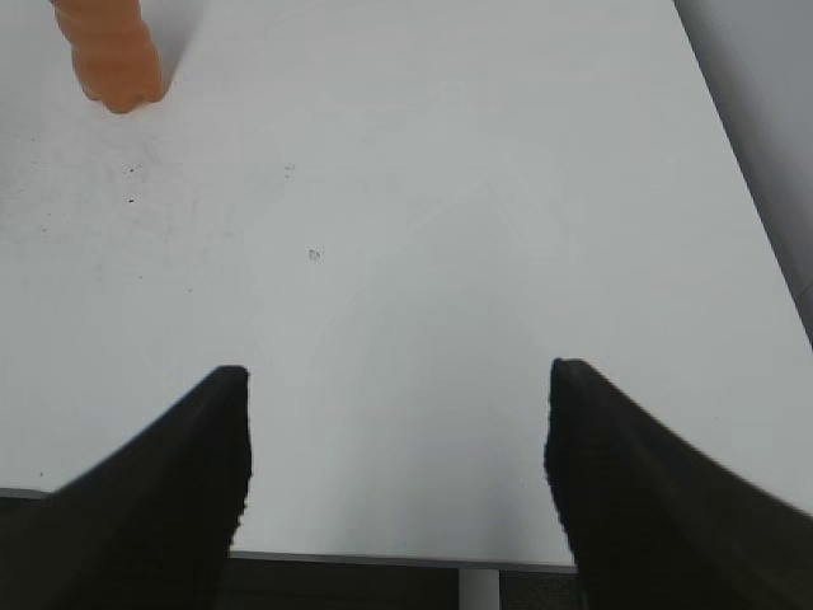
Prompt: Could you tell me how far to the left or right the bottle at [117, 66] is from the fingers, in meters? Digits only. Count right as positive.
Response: -0.200

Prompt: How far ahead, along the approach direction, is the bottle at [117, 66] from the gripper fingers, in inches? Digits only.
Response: 15.2

